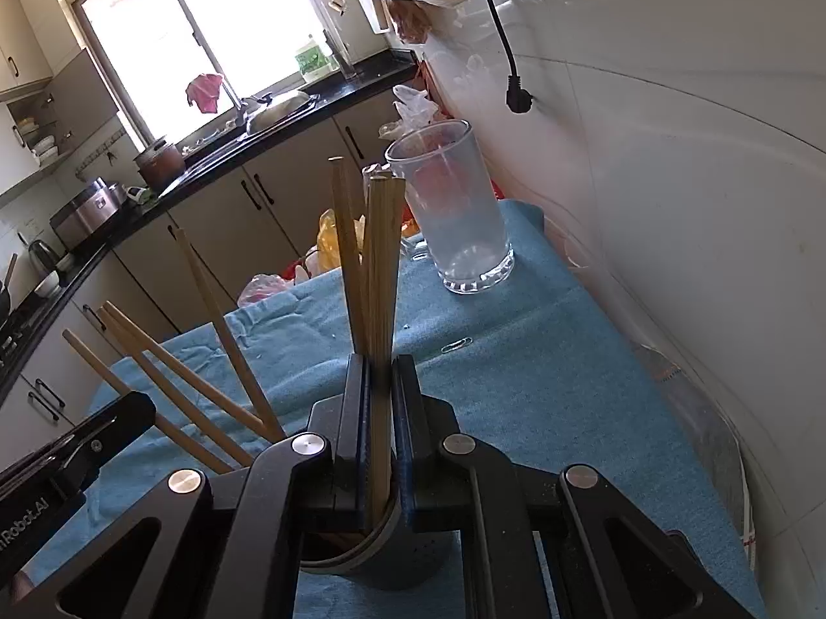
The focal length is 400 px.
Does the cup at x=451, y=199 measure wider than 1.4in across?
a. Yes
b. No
a. Yes

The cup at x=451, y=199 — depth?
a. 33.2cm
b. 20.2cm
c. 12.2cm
a. 33.2cm

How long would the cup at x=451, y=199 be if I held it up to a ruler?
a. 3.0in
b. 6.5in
b. 6.5in

